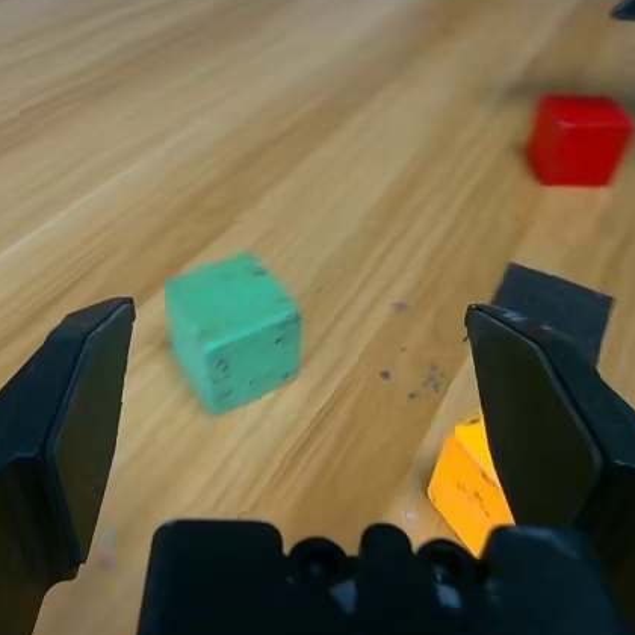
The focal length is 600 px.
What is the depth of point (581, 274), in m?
0.29
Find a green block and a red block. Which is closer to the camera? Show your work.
Green block: pixel (233, 316), depth ≈ 21.1 cm
Red block: pixel (582, 133), depth ≈ 32.4 cm
Depths: 21.1 < 32.4
Answer: green block
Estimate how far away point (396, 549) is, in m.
0.06
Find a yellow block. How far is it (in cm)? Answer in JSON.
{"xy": [464, 490], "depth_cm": 17.6}
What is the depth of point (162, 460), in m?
0.21
